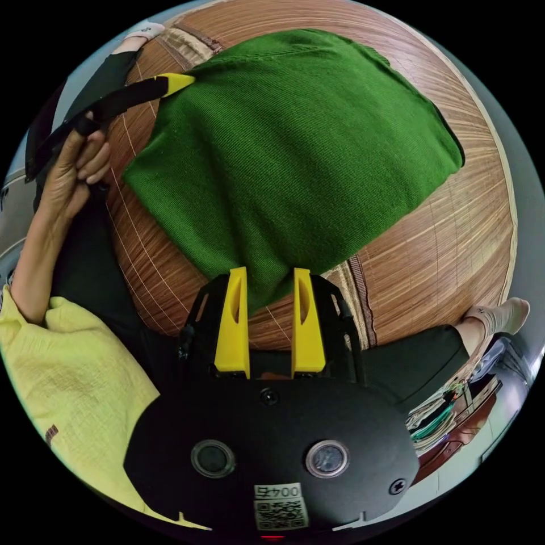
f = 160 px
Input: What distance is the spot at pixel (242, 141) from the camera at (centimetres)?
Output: about 9.6 cm
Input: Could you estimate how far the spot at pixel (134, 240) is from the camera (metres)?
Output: about 0.195 m
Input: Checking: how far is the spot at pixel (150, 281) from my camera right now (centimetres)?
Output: about 22.2 cm
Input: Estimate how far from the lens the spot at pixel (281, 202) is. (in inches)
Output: about 4.7 in
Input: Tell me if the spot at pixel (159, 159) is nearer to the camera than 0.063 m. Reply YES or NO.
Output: NO
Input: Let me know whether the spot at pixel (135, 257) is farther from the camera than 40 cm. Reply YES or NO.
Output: NO
